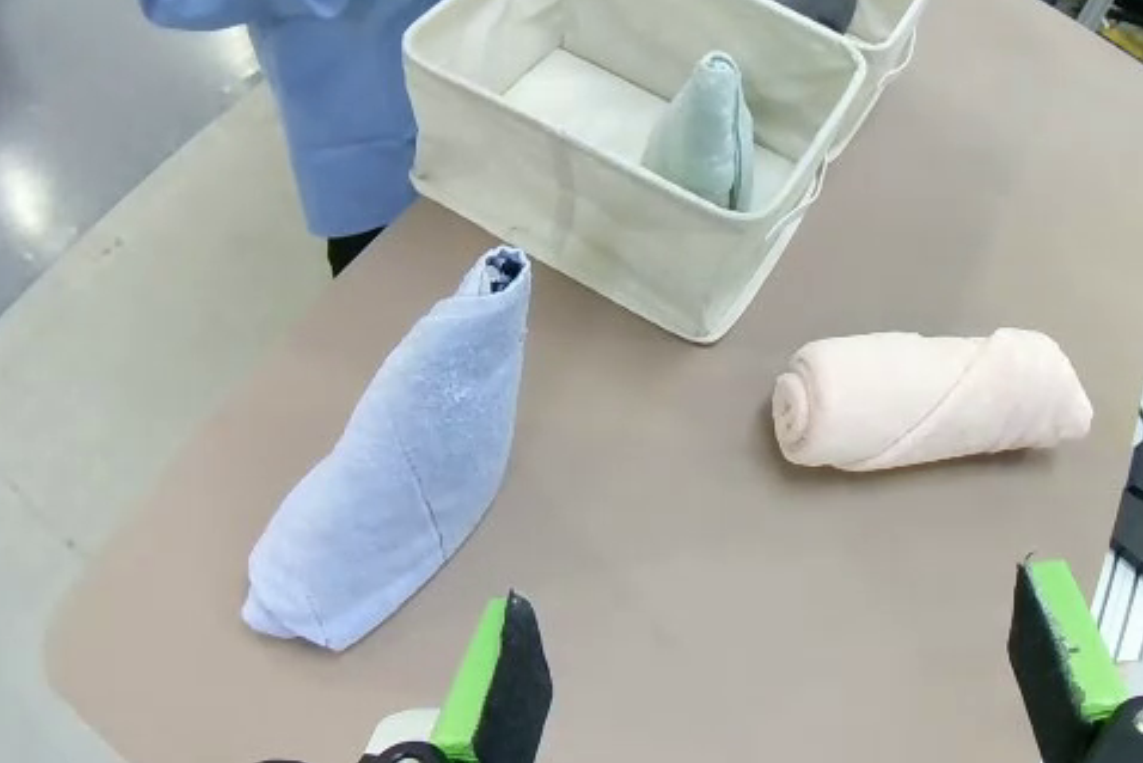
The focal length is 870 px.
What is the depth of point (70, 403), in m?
1.320
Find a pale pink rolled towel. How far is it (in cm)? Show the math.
Location: (928, 400)
Edges: (923, 337), (937, 461)
Size in the image = √((937 - 923)² + (461 - 337)²) = 125 px
Physical size ≈ 8.5 cm
Distance from the camera = focal length · physical size / size in the image = 870 · 8.5 / 125 = 59.2 cm
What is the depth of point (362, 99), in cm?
70.9
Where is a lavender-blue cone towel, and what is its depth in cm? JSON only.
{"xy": [402, 465], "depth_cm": 42.2}
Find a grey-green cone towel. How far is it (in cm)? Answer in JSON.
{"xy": [704, 135], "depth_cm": 55.8}
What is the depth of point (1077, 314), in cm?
72.2
